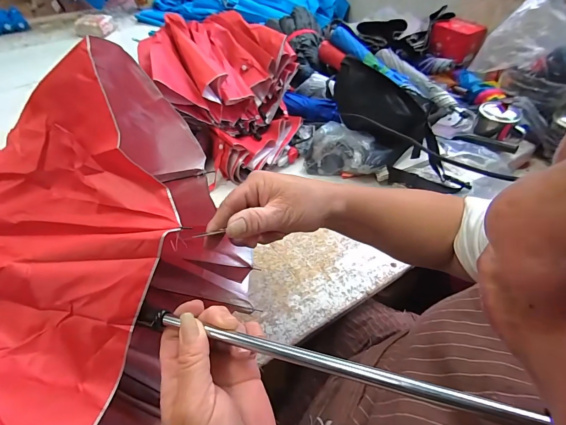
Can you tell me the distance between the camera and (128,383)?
324 millimetres

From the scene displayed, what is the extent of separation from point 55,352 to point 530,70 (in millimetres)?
1063

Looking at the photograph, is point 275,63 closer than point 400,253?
No

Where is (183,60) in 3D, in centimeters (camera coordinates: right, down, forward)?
(-21.8, -33.4, 68.8)

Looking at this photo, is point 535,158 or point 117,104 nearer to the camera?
point 117,104

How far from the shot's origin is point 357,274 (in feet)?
1.85

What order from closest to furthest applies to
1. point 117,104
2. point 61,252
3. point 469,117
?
point 61,252
point 117,104
point 469,117

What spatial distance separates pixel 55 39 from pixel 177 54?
114.7 centimetres

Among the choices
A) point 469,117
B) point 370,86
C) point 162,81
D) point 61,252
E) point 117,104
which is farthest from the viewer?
point 469,117

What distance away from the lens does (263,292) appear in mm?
536

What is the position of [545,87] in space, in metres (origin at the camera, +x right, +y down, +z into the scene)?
(0.650, -0.309, 0.775)

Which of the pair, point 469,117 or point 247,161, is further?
point 469,117

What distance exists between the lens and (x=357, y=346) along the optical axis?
19.89 inches

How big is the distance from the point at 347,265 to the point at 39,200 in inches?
18.14

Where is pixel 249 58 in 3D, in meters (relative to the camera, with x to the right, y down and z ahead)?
(-0.080, -0.370, 0.751)

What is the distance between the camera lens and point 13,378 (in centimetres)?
23.5

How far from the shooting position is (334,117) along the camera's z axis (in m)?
0.80

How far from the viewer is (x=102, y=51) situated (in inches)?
10.07

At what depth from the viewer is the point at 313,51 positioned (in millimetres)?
911

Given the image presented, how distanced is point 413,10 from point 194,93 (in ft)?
2.70

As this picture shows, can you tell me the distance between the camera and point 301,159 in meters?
0.79

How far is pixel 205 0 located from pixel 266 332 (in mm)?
1474

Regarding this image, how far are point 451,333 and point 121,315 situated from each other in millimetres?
261
